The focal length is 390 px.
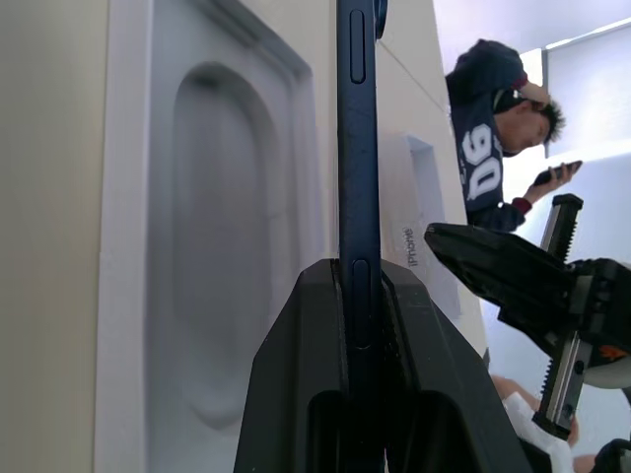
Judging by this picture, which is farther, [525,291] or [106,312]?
[525,291]

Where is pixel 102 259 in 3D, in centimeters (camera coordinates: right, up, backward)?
(-6.2, -0.6, -11.2)

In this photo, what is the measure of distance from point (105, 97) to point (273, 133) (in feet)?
0.294

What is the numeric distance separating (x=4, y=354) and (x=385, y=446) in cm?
9.0

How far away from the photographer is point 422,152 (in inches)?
15.58

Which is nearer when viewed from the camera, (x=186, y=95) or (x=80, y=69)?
(x=80, y=69)

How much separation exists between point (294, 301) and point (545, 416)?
154 millimetres

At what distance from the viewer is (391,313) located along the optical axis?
7.1 cm

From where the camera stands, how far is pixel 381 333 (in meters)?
0.075

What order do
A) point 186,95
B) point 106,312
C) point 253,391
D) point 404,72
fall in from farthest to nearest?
point 404,72, point 186,95, point 106,312, point 253,391

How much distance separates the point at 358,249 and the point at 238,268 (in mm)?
93

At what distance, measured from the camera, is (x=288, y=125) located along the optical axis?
20.9 cm

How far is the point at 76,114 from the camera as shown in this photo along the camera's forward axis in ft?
0.367

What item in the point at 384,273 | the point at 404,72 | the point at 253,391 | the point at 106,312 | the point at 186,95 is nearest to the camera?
the point at 253,391

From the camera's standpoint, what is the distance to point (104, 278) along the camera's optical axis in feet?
0.364

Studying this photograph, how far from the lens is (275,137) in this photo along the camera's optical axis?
0.648 feet

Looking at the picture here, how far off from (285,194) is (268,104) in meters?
0.047

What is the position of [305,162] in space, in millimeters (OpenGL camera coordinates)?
(-6, 42, -215)

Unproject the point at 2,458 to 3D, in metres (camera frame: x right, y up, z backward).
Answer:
(-0.073, -0.051, -0.089)

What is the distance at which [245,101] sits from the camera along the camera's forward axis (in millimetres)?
182

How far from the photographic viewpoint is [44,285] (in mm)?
100

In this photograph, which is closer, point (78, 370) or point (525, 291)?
point (78, 370)

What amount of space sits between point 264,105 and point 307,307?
0.148m
